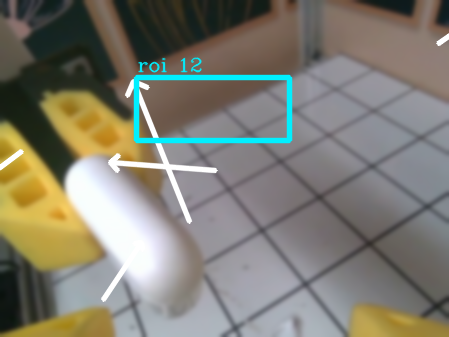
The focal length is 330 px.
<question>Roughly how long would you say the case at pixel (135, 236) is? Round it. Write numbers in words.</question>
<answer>Two inches.</answer>
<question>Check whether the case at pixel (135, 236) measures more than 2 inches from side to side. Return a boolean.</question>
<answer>False</answer>
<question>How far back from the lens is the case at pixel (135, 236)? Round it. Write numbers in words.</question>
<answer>Four inches.</answer>
